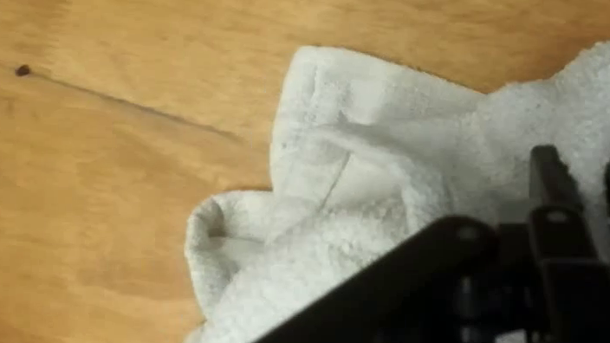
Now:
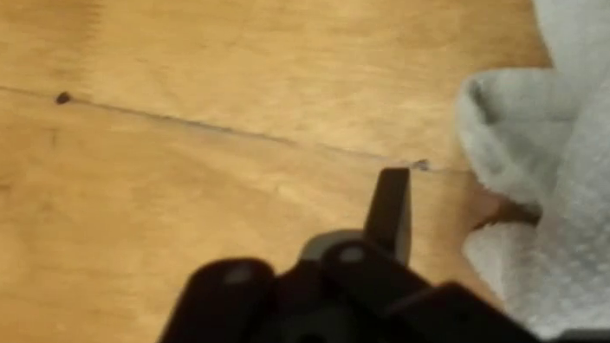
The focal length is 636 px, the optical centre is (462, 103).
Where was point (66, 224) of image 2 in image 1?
[11, 190]
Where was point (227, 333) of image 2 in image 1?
on the gripper
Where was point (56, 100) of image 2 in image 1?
[16, 71]
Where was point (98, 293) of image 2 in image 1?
[34, 259]
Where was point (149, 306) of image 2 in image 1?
[81, 276]
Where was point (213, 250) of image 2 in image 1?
[148, 230]
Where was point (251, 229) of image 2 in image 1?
[188, 215]
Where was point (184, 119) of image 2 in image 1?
[137, 104]
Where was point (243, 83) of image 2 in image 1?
[198, 76]
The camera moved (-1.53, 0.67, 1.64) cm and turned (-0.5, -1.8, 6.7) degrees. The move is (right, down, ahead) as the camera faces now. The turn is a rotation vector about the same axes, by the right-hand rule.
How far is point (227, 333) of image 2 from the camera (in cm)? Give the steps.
Match in image 1: it moves with the camera, so can't triangulate
Depth by eye ~ 9.3 cm
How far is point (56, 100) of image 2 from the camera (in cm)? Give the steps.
Match in image 1: (16, 71)
Lens distortion: small
Corrected for the turn = (16, 71) rotated by (0.5, 1.8, -6.7) degrees = (44, 116)
Disparity in y = 116 - 100 = 16 px
Pixels from centre = 116 - 103 = 13 px
Depth = (focal length * move down - pixels from centre * move ahead) / disparity = (636 * 0.67 - 13 * 1.64) / 16 = (426.12 - 21.32) / 16 = 404.8 / 16 = 25.3 cm
